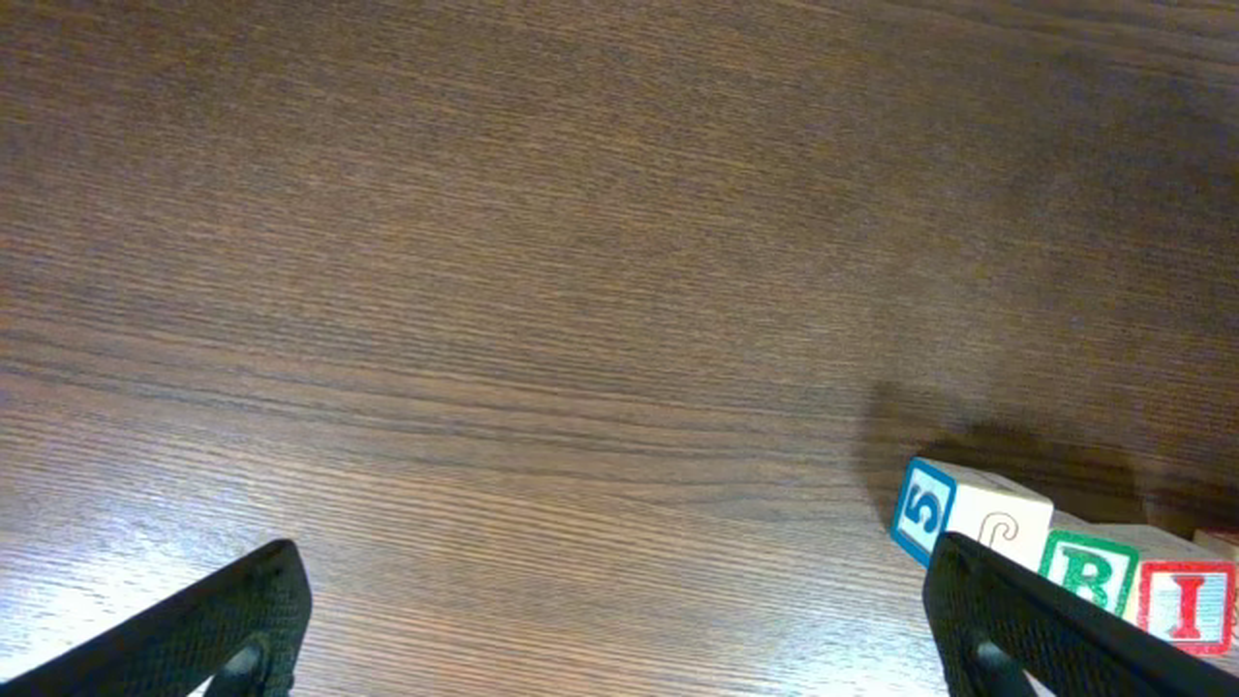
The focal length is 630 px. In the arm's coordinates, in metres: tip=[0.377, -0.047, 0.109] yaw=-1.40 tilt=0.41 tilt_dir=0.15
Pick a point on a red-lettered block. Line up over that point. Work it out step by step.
Red-lettered block: pixel (1181, 603)
Spot straight below the gripper: (617, 433)
Offset right in the picture ≈ 0.171 m
Offset up in the picture ≈ -0.045 m
Picture right, in the arm's axes = (cos(yaw), sin(yaw)) = (cos(-1.40), sin(-1.40)) = (0.170, -0.985)
Picture up, in the arm's axes = (-sin(yaw), cos(yaw)) = (0.985, 0.170)
Move = offset right × picture right + offset up × picture up = 0.171 × (0.170, -0.985) + (-0.045) × (0.985, 0.170) = (-0.015, -0.176) m
Goal = tip + move = (0.377, -0.047) + (-0.015, -0.176) = (0.362, -0.223) m
Distance to move = √((-0.015)² + (-0.176)²) = 0.177 m
Lined up before moving (within 0.02 m)? 0.177 ≥ 0.02, so no
